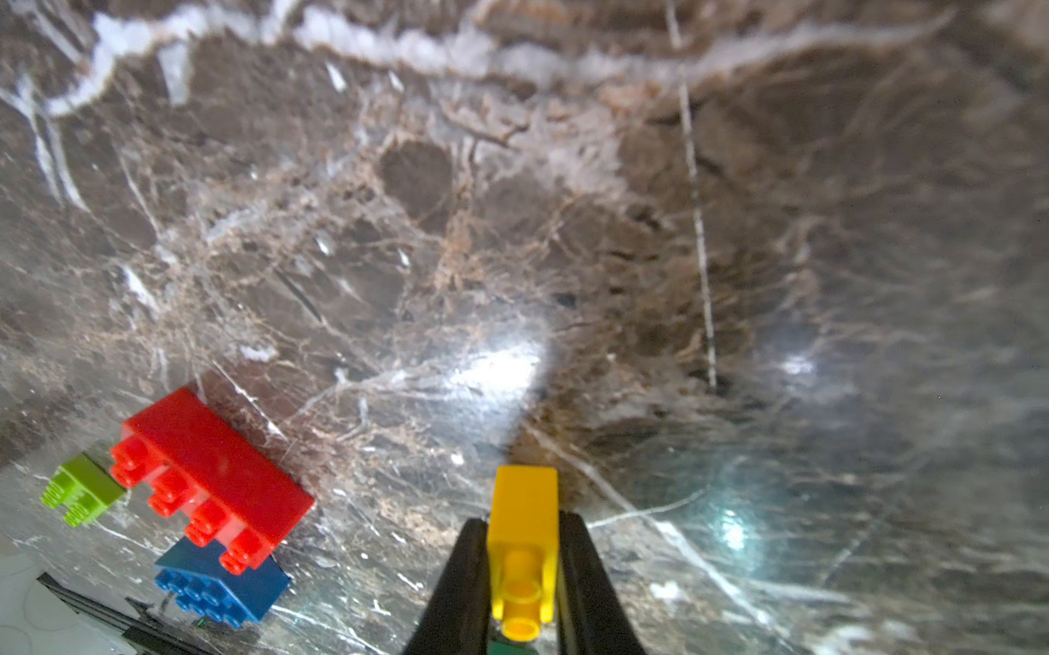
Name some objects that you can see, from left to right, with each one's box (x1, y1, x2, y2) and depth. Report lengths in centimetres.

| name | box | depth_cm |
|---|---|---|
| red toy brick | [110, 388, 314, 575] | 12.8 |
| blue toy brick | [155, 537, 290, 628] | 17.8 |

